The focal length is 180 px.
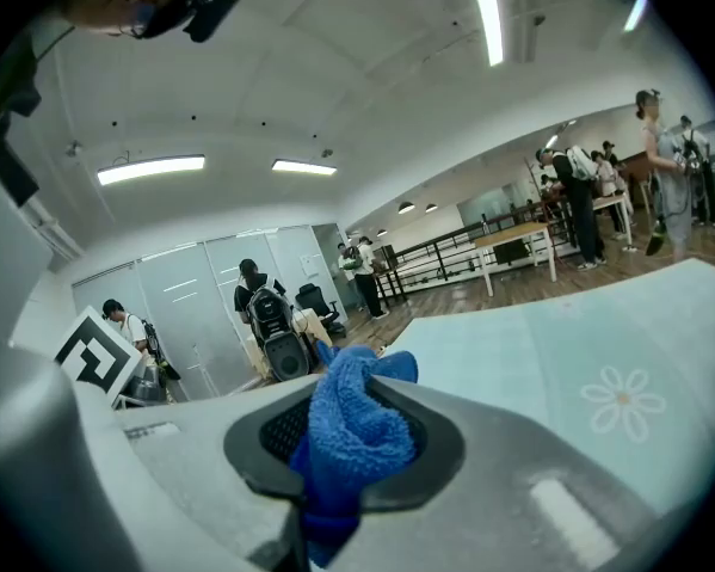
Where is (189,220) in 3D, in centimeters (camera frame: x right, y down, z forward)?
(-265.9, -105.0, 211.4)

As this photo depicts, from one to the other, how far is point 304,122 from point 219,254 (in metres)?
2.620

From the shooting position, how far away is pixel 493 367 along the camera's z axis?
33.7 centimetres

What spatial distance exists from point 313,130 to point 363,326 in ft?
12.006

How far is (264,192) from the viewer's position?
310.9 centimetres

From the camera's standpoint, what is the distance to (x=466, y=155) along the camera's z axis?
254.4 centimetres

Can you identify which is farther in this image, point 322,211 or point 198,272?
point 322,211

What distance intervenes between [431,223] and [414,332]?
21.324 ft

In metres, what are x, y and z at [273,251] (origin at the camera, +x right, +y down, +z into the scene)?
(-1.536, -0.640, 3.093)

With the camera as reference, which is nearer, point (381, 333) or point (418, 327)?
point (418, 327)

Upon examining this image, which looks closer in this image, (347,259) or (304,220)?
(347,259)

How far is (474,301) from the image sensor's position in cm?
229.2

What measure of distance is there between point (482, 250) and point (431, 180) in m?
1.965

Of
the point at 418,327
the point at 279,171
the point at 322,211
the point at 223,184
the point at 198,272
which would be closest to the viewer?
the point at 418,327

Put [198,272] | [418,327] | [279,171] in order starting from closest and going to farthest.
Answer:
1. [418,327]
2. [198,272]
3. [279,171]

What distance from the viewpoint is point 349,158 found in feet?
12.065

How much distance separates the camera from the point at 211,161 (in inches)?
81.59

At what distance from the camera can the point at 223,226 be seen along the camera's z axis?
8.258 ft

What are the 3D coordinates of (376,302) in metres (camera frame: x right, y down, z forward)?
(0.346, 0.303, 3.229)

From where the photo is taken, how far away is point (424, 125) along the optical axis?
106.64 inches

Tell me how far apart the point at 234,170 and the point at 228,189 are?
14.35 inches

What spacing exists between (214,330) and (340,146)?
13.527 feet

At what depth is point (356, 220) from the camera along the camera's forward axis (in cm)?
435.1
